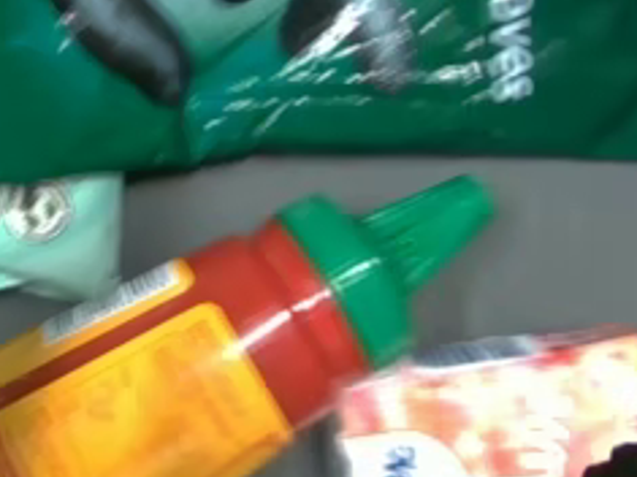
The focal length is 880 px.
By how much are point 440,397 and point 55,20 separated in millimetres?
114

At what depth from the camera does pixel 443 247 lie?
19.3cm

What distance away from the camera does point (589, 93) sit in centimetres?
20.9

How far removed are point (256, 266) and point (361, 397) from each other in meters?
0.04

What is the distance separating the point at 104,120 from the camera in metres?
0.18

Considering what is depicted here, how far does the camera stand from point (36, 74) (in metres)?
0.17

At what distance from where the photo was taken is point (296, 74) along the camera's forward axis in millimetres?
192

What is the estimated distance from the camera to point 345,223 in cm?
18.5

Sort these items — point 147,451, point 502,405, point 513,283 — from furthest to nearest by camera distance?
point 513,283 > point 502,405 > point 147,451

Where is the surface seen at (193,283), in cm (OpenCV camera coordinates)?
(-2.6, 0.9, 17.7)

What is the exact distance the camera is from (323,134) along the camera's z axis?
0.20m

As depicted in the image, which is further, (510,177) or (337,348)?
(510,177)

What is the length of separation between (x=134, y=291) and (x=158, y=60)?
1.89 inches

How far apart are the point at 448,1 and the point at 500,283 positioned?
0.225ft

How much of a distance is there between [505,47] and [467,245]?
0.155 ft

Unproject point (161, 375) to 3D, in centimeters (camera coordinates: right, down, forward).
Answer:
(-3.1, 2.6, 16.9)

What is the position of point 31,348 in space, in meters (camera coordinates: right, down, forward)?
(-0.058, 0.022, 0.173)

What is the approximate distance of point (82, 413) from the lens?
0.541 ft

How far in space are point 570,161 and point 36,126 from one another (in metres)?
0.12

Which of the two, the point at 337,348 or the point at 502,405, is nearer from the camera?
the point at 337,348

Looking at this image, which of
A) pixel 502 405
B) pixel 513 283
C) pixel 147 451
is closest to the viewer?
pixel 147 451

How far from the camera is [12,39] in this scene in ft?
0.53
